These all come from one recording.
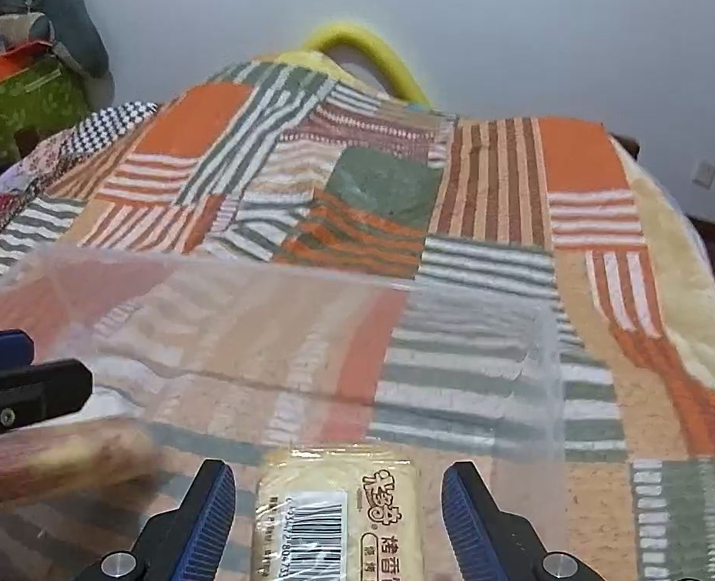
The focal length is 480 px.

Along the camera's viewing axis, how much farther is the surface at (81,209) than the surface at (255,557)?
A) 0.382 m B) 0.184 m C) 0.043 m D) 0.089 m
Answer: A)
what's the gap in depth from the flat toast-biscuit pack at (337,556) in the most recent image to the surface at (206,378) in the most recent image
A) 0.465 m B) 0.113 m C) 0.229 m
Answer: B)
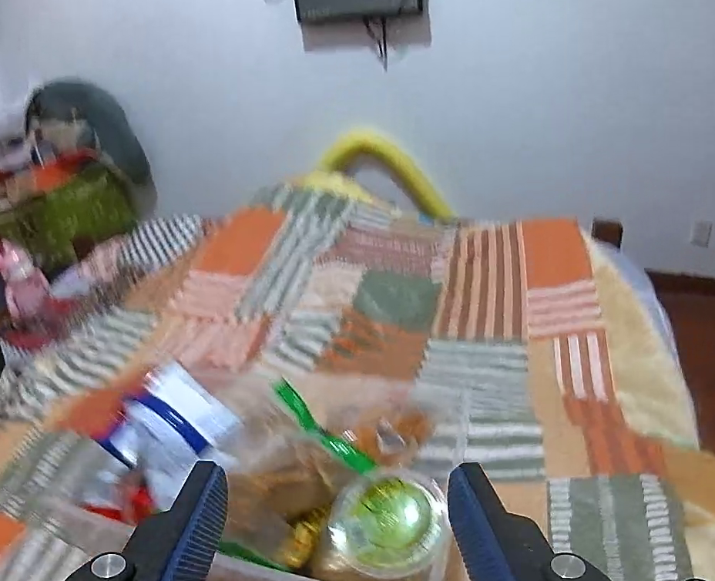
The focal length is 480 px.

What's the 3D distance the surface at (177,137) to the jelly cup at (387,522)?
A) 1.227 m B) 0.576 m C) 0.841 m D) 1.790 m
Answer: D)
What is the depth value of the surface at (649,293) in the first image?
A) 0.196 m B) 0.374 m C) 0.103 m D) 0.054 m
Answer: B)
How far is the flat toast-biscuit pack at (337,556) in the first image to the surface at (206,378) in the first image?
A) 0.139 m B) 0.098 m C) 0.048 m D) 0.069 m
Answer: A)
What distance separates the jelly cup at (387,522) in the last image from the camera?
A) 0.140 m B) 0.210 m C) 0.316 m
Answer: B)
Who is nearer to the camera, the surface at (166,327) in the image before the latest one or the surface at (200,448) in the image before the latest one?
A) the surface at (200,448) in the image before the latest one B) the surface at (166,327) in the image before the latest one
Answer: A)
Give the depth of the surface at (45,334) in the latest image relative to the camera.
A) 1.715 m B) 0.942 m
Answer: B)
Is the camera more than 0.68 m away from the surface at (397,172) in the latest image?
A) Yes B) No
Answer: A)
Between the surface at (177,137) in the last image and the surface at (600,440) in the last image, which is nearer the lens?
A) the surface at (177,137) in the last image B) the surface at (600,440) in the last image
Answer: B)
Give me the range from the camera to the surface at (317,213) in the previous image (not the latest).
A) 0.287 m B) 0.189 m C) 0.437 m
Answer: C)
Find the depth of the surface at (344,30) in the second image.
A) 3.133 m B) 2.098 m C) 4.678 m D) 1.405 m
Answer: D)
